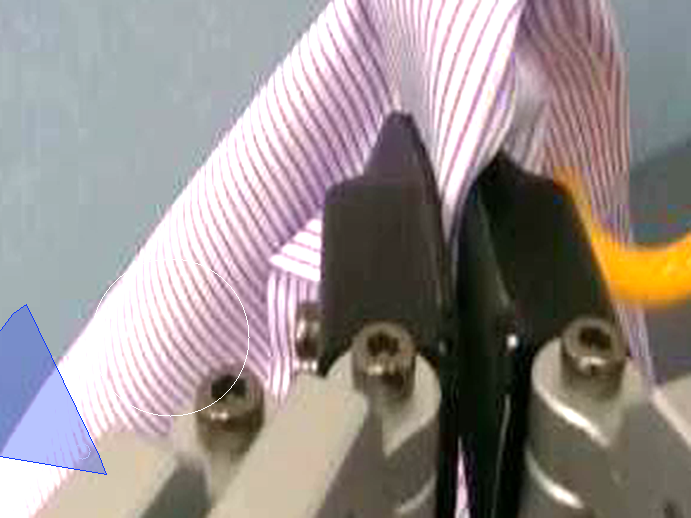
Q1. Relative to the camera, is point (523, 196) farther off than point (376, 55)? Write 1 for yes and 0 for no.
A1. 0

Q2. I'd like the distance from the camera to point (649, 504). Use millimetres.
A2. roughly 84 millimetres

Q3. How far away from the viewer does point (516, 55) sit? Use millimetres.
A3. roughly 121 millimetres

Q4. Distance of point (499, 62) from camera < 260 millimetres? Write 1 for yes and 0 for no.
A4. 1

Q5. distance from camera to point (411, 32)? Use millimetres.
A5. roughly 131 millimetres

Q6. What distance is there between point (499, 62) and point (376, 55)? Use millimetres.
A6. roughly 42 millimetres

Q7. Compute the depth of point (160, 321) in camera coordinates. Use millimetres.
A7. roughly 174 millimetres

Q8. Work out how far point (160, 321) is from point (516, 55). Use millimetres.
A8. roughly 93 millimetres

